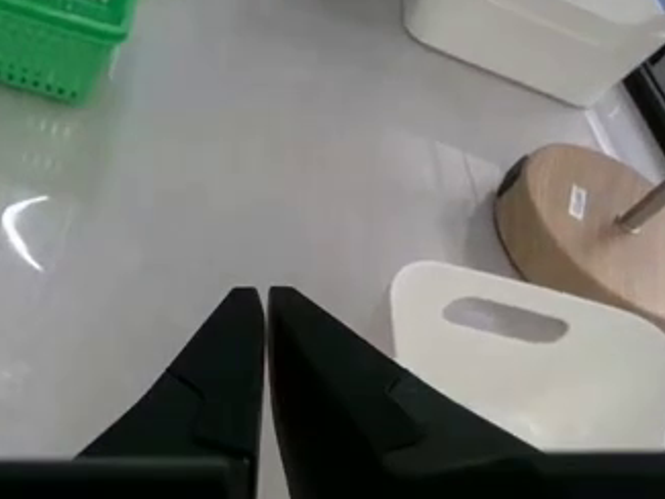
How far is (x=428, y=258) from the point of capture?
15.55 inches

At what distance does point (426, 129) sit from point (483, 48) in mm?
123

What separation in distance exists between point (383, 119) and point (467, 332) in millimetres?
209

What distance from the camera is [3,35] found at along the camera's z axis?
12.24 inches

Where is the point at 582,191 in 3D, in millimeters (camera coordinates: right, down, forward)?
(152, -37, 442)

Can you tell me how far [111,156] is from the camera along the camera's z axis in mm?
339

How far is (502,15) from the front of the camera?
0.532 m

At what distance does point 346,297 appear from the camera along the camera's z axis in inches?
13.78

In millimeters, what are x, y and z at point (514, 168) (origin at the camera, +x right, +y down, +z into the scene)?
(113, -52, 447)

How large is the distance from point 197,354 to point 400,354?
161mm

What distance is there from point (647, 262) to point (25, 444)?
35.3 centimetres

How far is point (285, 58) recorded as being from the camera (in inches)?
18.34

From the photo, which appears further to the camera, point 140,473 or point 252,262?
point 252,262

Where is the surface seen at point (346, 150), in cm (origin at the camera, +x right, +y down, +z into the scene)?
(0.8, -6.3, 42.8)

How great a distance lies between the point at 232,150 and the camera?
1.254 feet

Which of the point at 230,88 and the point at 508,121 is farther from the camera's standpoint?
the point at 508,121

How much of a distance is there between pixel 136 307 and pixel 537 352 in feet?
0.584

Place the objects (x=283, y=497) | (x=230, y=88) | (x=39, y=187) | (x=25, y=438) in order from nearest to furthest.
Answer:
1. (x=25, y=438)
2. (x=283, y=497)
3. (x=39, y=187)
4. (x=230, y=88)

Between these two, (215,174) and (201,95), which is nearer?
(215,174)

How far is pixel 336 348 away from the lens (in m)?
0.084

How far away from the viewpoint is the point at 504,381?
33.2 centimetres

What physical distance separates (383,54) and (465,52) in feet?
0.252

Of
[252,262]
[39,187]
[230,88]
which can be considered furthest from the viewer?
[230,88]
